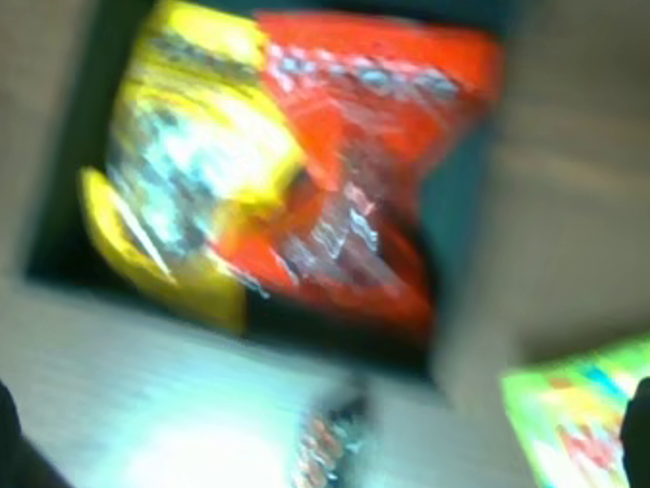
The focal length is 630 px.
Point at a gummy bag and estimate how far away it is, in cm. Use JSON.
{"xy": [203, 153], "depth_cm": 31.3}
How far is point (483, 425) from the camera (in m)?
0.32
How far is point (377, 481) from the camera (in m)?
0.32
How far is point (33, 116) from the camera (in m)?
0.38
